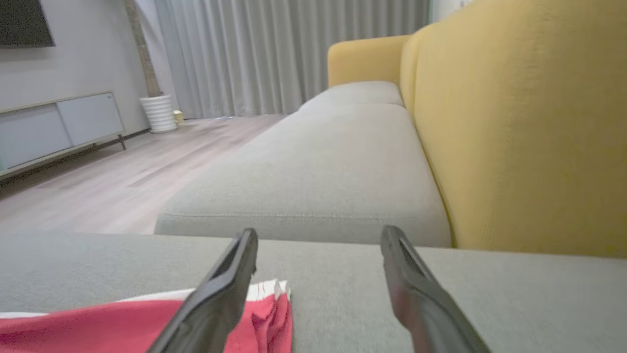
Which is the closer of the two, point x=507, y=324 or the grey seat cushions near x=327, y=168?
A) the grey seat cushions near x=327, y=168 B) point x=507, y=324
B) point x=507, y=324
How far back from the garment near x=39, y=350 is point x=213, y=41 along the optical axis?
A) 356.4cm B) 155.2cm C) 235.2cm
A) 356.4cm
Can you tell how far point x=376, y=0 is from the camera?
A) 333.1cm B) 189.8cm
A) 333.1cm
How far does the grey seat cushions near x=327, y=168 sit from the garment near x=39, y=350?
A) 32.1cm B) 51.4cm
B) 51.4cm
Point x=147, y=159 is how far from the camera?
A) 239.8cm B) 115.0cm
A) 239.8cm
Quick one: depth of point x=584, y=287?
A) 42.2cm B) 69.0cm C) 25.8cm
C) 25.8cm
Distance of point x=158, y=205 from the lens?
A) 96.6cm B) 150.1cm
B) 150.1cm
